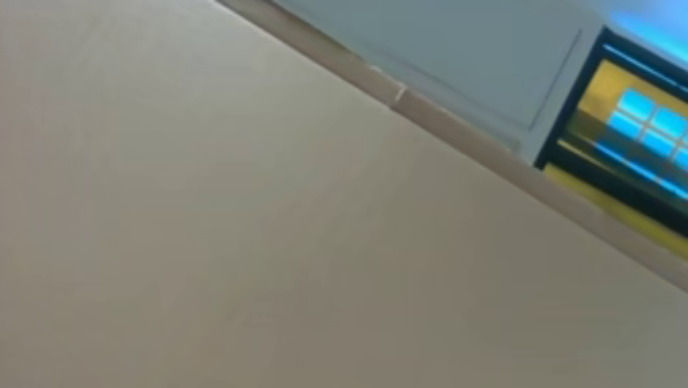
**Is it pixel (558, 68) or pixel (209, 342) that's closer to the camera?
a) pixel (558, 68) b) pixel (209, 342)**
b

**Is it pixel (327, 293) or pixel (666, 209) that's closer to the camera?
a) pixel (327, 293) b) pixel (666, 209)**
a

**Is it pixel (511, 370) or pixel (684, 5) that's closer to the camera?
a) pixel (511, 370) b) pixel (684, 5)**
a

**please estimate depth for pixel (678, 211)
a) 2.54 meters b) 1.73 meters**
a

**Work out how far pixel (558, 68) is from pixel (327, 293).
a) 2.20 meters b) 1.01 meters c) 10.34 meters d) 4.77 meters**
a

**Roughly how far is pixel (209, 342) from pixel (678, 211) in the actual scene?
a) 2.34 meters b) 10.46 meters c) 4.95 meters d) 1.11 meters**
a

